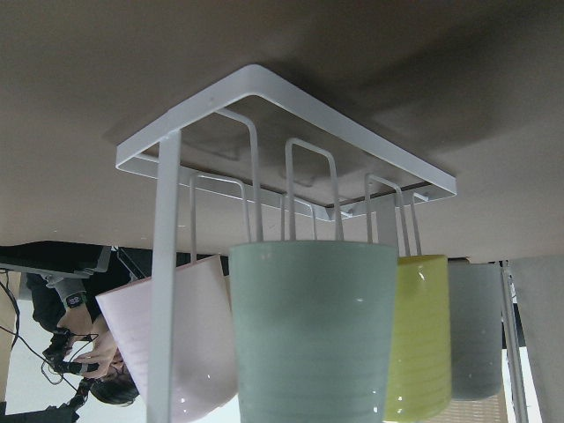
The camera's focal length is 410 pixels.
**Could you estimate how far the spot at pixel x=440, y=299 is from the camera, in cm?**
21.6

**Less than 12cm between the lens and the spot at pixel x=516, y=54?**
No

**Does the spot at pixel x=254, y=326 or the spot at pixel x=193, y=384 sit farther from the camera?**
spot at pixel x=193, y=384

